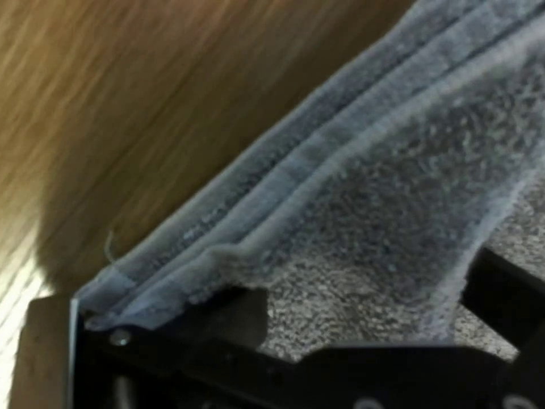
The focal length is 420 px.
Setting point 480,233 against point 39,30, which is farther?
point 480,233

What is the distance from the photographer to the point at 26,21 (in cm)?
8.6

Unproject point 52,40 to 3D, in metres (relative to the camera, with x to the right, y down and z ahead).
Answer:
(-0.047, -0.035, 0.089)

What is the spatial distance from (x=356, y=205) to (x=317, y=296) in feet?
0.11

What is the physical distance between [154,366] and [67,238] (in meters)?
0.05

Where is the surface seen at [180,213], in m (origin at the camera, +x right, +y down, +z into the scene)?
(-0.026, 0.002, 0.118)

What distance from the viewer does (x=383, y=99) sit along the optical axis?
0.12 m

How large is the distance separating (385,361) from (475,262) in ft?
0.21

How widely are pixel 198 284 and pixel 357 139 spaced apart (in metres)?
0.06

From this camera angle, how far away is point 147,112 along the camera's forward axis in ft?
0.34

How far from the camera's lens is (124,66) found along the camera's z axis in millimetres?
96

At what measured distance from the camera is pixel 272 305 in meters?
0.14

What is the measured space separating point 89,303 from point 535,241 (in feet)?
0.49

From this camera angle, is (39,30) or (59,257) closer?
(39,30)

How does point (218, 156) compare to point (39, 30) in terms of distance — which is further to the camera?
point (218, 156)

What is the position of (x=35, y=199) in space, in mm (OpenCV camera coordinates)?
(-60, -1, 106)

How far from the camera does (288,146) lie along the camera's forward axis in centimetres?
11.8

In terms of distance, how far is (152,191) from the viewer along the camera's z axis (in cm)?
11.5

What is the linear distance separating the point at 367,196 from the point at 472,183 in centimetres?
3.2

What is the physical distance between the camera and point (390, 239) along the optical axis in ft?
0.42

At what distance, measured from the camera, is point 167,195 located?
0.382 ft
